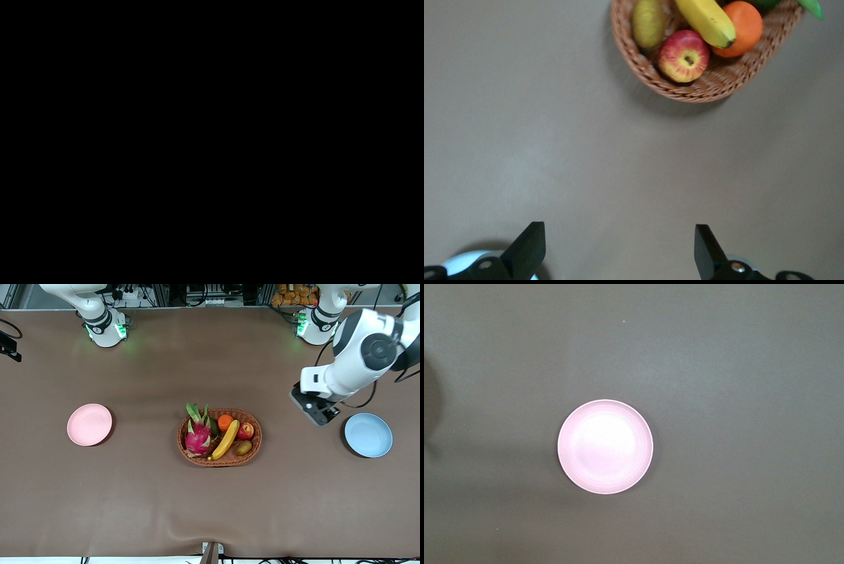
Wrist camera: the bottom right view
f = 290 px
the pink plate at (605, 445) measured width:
196 mm
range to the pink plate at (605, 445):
614 mm
